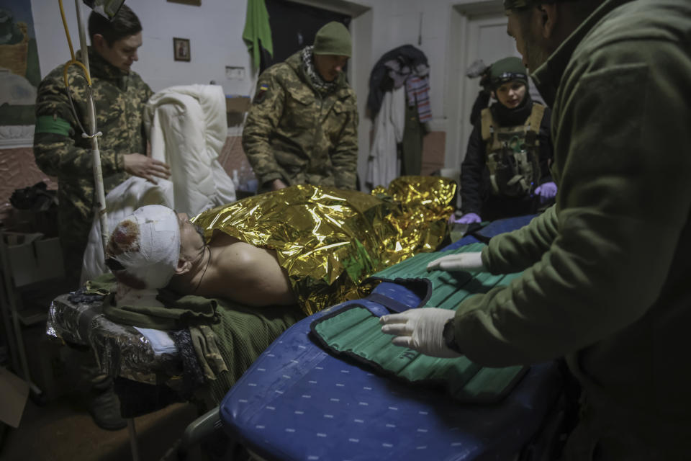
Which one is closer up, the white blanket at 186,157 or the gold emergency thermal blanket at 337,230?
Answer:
the gold emergency thermal blanket
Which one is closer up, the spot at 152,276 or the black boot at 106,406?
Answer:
the spot at 152,276
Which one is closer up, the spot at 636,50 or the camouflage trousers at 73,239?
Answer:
the spot at 636,50
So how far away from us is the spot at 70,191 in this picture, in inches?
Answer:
110.1 inches
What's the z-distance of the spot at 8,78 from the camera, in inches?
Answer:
122.6 inches
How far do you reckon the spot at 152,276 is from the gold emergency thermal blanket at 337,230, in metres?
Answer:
0.750 metres
